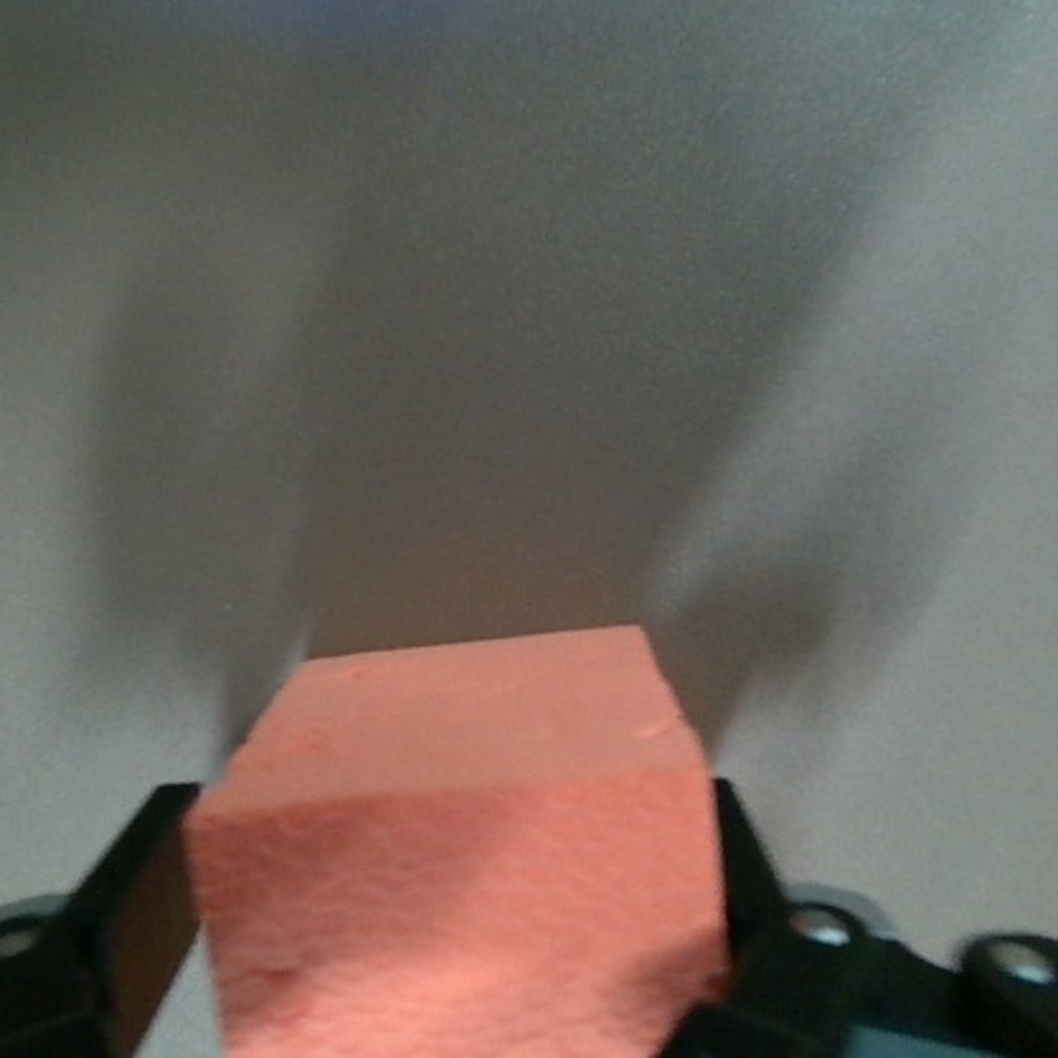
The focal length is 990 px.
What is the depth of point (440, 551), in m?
0.166
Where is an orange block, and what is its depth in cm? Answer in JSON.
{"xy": [457, 843], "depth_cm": 10.9}
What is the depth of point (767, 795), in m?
0.170
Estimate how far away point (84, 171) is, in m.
0.160
